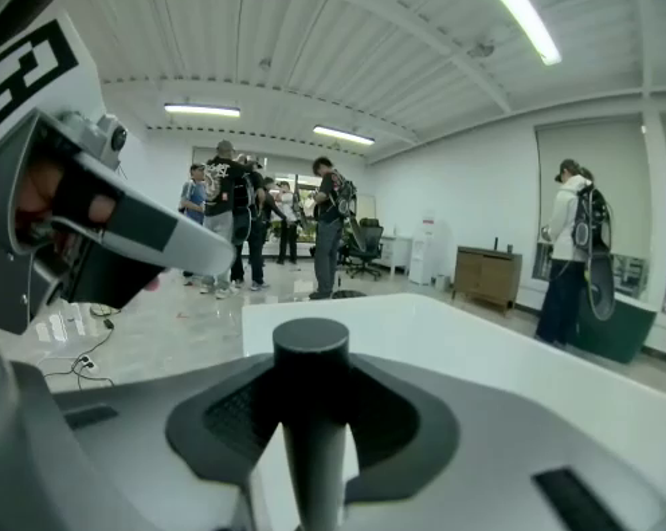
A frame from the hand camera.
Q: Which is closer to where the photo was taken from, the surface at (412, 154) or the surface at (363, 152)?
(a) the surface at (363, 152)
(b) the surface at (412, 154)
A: b
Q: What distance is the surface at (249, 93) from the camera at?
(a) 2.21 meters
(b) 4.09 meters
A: a
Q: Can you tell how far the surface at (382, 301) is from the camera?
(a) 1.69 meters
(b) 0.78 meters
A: b
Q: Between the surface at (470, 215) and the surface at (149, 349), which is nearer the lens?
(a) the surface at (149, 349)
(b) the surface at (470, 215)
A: a
